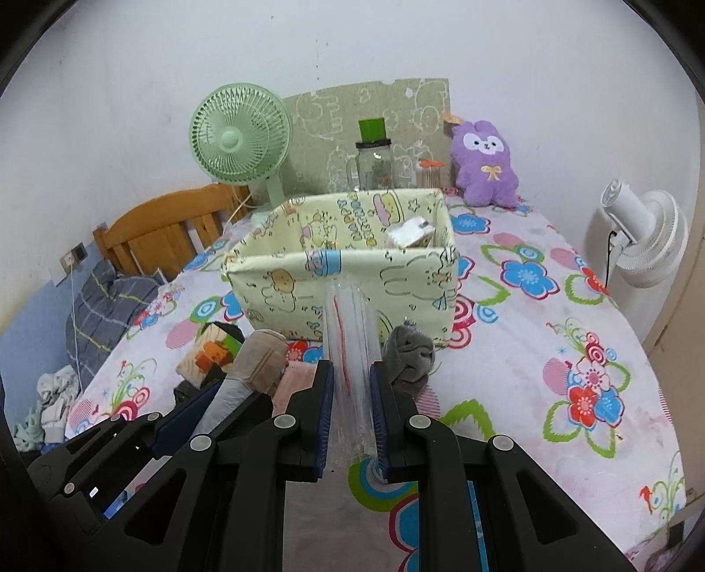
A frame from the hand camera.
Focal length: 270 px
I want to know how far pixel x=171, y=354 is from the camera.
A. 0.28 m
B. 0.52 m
A. 0.28 m
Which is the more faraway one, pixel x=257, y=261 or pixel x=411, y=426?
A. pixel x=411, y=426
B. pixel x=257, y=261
B. pixel x=257, y=261
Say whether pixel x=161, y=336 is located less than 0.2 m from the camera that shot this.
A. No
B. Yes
A. No
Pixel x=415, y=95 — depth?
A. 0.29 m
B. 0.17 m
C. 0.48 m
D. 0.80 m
C. 0.48 m
